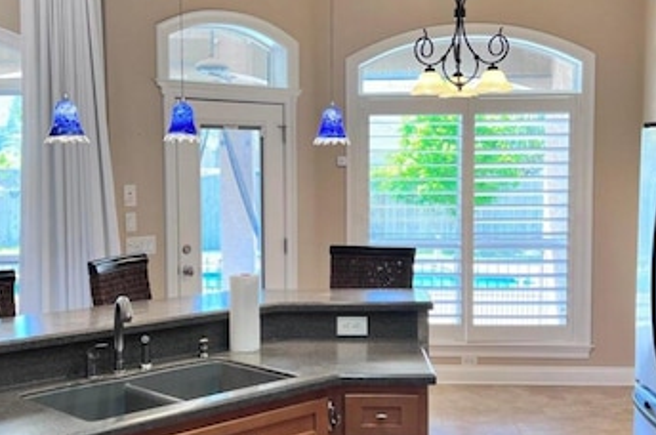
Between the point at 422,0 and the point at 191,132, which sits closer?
the point at 191,132

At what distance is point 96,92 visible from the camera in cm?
414

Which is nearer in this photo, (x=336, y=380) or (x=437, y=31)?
(x=336, y=380)

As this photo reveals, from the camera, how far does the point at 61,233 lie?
163 inches

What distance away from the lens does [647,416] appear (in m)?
3.16

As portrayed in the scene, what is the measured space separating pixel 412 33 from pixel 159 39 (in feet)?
6.17

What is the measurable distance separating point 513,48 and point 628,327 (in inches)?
88.8

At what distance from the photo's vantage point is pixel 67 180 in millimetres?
4110

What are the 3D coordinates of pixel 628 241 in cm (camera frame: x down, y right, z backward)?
(17, 224, -525)

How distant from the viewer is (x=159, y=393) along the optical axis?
266cm

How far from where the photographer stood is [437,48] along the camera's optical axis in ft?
17.2

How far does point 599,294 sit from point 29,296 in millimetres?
3952

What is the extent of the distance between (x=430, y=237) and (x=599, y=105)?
1587 millimetres

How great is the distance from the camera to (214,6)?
4.63 metres

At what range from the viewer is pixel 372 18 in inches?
203

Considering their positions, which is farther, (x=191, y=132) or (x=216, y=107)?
(x=216, y=107)

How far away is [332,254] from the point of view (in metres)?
4.03

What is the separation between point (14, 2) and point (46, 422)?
9.59ft

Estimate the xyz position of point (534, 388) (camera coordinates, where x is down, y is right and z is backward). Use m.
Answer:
(1.26, 1.55, -5.37)

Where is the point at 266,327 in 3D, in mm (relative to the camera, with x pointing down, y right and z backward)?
(474, -270, -3127)

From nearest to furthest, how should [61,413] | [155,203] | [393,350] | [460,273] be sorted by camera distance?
[61,413]
[393,350]
[155,203]
[460,273]

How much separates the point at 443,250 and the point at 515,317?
0.75m

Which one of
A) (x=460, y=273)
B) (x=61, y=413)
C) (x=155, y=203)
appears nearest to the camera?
(x=61, y=413)
